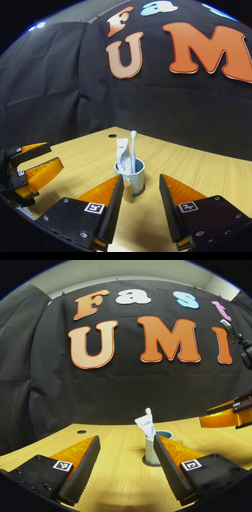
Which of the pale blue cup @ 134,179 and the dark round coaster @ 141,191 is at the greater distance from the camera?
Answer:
In terms of distance to the camera, between the pale blue cup @ 134,179 and the dark round coaster @ 141,191 the larger belongs to the dark round coaster.
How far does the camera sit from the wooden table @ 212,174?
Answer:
The wooden table @ 212,174 appears at a camera distance of 297 millimeters.
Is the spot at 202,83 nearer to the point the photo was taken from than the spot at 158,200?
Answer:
No.
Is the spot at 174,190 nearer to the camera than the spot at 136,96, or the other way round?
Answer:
Between the spot at 136,96 and the spot at 174,190, the one more in the foreground is the spot at 174,190.
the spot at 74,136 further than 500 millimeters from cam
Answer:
Yes.
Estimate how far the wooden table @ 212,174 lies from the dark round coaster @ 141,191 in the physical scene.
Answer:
Straight-line distance, the dark round coaster @ 141,191 to the wooden table @ 212,174: 279 millimeters.
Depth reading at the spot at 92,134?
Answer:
The photo places the spot at 92,134 at a depth of 782 millimeters.
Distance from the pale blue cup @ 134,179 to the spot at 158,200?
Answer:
The estimated distance from the pale blue cup @ 134,179 to the spot at 158,200 is 120 millimeters.
